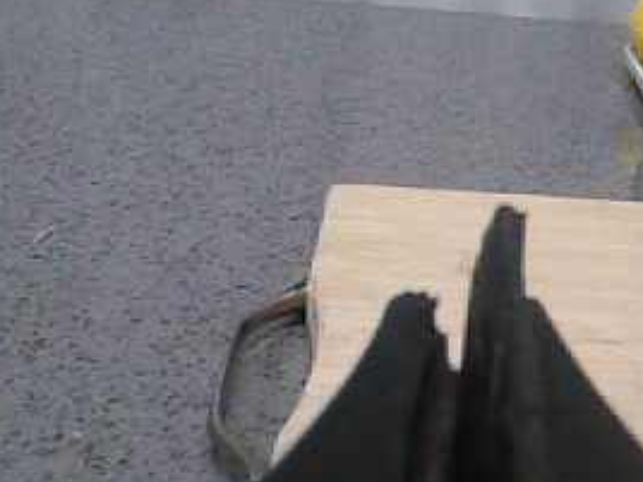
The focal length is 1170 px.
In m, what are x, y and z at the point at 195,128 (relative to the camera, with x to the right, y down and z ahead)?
(-0.055, -0.050, 0.529)

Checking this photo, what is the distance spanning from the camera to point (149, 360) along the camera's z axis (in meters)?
0.342

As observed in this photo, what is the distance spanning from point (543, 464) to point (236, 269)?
31.5 cm

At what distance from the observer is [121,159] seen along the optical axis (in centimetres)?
48.7

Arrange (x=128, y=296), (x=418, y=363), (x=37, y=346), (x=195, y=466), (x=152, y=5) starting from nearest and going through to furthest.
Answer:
(x=418, y=363) → (x=195, y=466) → (x=37, y=346) → (x=128, y=296) → (x=152, y=5)

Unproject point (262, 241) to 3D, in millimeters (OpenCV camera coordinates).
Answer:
(-20, 0, 418)

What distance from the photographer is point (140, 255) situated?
0.405 metres

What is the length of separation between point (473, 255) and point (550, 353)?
0.273m

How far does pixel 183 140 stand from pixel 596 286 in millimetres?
217

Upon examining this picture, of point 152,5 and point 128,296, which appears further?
point 152,5

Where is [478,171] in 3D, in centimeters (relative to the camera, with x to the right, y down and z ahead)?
(6.6, -2.9, 49.2)

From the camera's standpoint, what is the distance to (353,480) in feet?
0.276

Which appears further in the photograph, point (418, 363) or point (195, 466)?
point (195, 466)

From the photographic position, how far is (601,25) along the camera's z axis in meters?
0.766

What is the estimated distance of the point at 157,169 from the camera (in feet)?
1.576

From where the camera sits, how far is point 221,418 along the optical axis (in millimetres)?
314

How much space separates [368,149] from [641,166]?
4.75 inches

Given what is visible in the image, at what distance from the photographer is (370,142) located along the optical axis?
519mm

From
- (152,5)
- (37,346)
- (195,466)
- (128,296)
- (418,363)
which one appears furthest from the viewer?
(152,5)

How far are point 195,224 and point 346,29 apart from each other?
1.026 ft

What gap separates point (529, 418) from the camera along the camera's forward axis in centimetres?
9.2

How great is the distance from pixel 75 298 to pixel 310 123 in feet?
0.628
